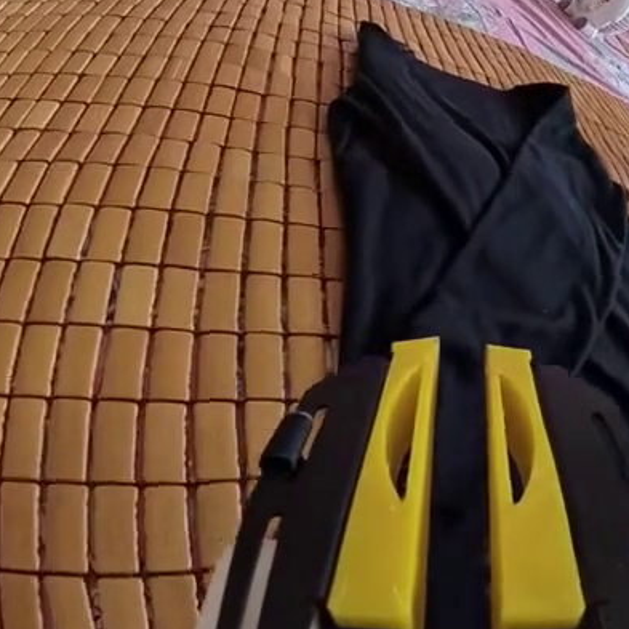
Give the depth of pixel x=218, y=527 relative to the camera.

~19.2cm

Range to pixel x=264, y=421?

~22.4cm

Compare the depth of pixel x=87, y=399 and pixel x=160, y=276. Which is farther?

Pixel x=160, y=276

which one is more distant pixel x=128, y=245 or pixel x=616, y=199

Pixel x=616, y=199

